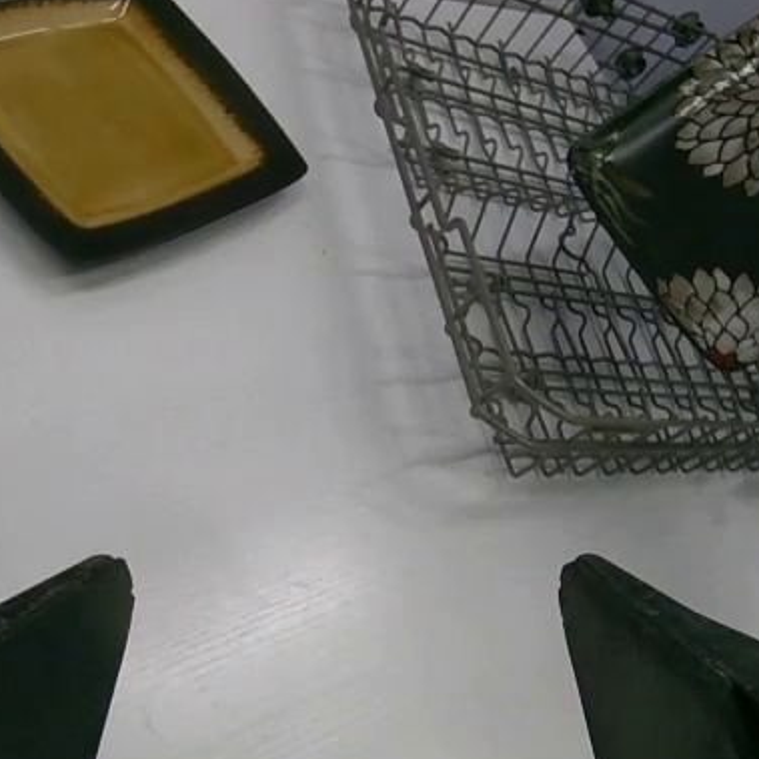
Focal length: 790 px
Viewed in portrait after a clockwise quarter-turn, does the amber plate seen at <93, 103> lie toward the top or bottom?
Answer: top
Where would you grab the black floral plate seen at <751, 189>, its right or left side, to pull it in toward the middle of the image?
Answer: left
If this picture were projected onto a translucent screen, which side would the amber plate seen at <93, 103> be on for someone watching from behind it: right or left?
Answer: right
